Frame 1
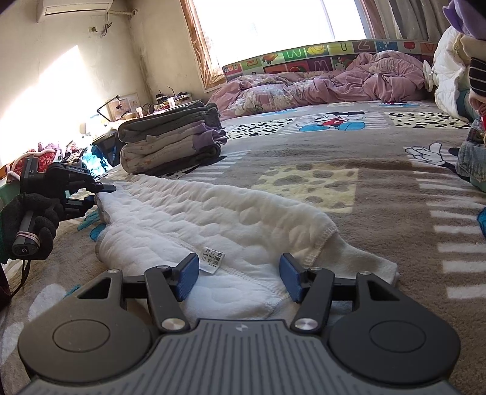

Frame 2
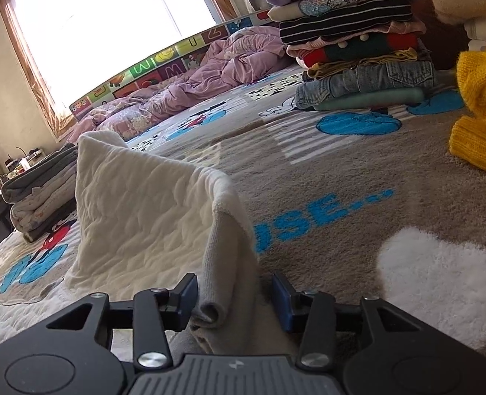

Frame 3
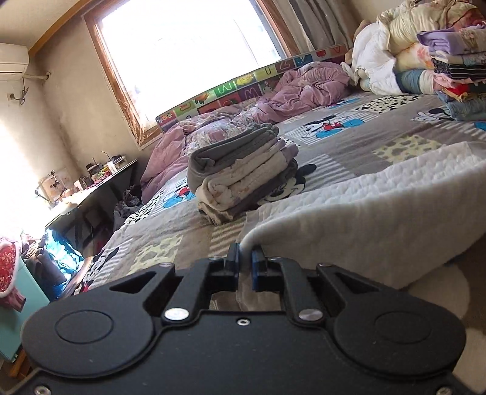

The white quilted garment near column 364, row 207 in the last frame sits 0.16 m from the camera.
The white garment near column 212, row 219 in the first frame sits 0.18 m from the camera.
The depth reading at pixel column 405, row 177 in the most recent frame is 0.28 m.
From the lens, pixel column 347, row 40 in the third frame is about 1.42 m away.
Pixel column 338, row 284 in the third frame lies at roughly 0.08 m from the camera.
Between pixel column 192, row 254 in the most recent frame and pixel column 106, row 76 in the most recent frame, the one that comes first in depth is pixel column 192, row 254 in the most recent frame.
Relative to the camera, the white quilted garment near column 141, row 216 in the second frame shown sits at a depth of 0.19 m.
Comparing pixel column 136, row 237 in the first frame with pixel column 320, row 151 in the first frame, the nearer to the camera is pixel column 136, row 237 in the first frame.
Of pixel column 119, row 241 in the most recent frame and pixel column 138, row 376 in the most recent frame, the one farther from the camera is pixel column 119, row 241 in the most recent frame.
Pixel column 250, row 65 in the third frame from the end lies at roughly 1.48 m from the camera.
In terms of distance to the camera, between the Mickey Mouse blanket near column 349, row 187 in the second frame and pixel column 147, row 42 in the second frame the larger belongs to pixel column 147, row 42 in the second frame.
